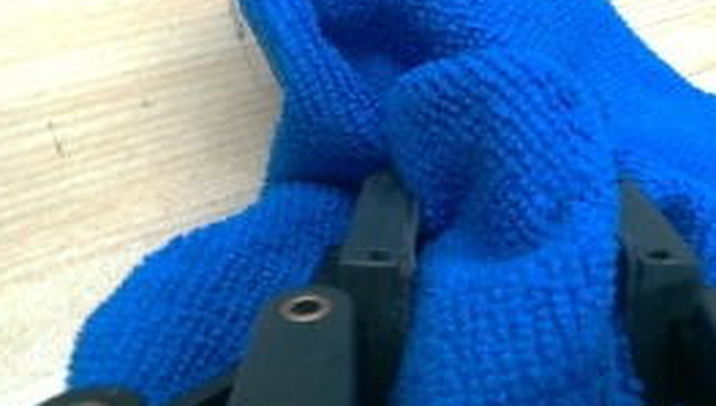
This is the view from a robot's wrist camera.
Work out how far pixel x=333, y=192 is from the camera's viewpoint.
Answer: 10.0 centimeters.
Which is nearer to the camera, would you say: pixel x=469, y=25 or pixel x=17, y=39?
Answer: Pixel x=469, y=25.
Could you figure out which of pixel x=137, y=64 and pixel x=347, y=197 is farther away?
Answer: Pixel x=137, y=64.
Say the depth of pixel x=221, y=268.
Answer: 9.1 centimeters.
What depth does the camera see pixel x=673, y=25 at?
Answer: 14.5 centimeters.
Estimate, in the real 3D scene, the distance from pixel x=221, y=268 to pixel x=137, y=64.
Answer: 7.0 centimeters.
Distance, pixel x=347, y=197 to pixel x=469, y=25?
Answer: 3.4 centimeters.
